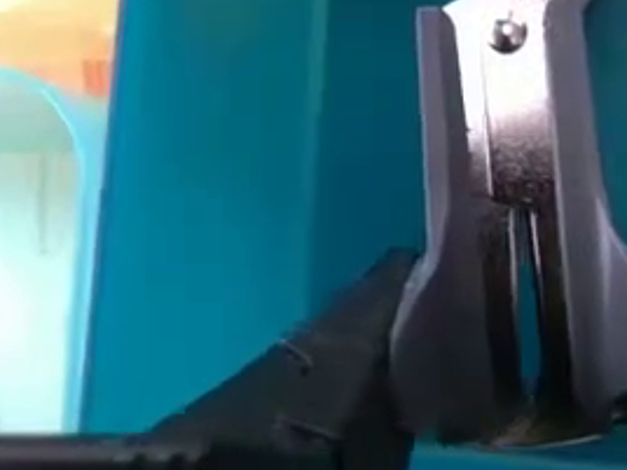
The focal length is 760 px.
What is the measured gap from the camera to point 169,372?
0.445 feet

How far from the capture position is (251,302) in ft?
0.533

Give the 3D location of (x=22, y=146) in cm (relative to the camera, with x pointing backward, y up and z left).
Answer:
(-20.3, 2.3, 7.1)

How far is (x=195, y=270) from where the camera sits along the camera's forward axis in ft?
0.465

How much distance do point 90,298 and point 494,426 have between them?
0.204ft

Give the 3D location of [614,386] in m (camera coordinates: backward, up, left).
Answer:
(-0.083, -0.017, -0.034)

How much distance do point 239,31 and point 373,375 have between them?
0.094 m

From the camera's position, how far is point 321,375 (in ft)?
0.235

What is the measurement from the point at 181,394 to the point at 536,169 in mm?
78

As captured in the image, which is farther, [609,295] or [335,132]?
[335,132]

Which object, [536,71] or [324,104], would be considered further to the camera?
[324,104]

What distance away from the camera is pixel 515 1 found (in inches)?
3.58

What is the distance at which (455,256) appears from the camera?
0.088 meters

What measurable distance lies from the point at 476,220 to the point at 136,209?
5.8 cm

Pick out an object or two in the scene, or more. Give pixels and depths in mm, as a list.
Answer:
- dark grey staple remover [522,209]: 92 mm

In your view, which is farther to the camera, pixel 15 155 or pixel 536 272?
pixel 15 155

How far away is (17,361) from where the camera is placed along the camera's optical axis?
0.669 feet

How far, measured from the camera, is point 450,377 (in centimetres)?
8.6
